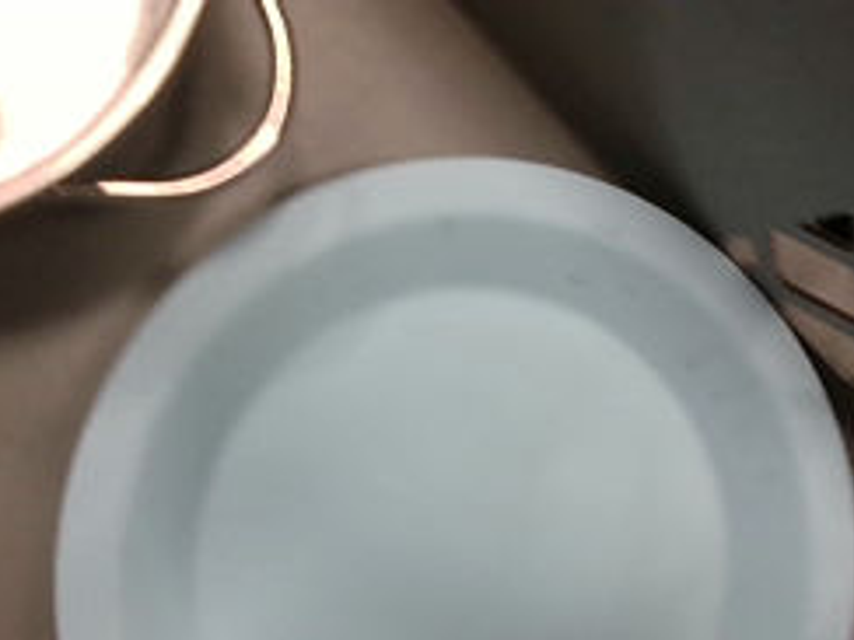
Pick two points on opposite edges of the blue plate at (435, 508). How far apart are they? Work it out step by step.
Physical size ≈ 16.1 cm
Edge pixels: (68, 500), (852, 500)
Size in pixels = 852 − 68 = 784 px
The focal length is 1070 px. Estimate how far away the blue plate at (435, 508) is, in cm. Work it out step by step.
Depth = focal length × physical size / size in pixels = 1070 × 16.1 / 784 = 22.0 cm
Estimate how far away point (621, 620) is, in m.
0.234
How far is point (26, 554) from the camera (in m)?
0.210
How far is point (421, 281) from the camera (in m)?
0.219
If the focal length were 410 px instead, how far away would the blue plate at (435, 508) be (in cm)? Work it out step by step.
Depth = focal length × physical size / size in pixels = 410 × 16.1 / 784 = 8.4 cm
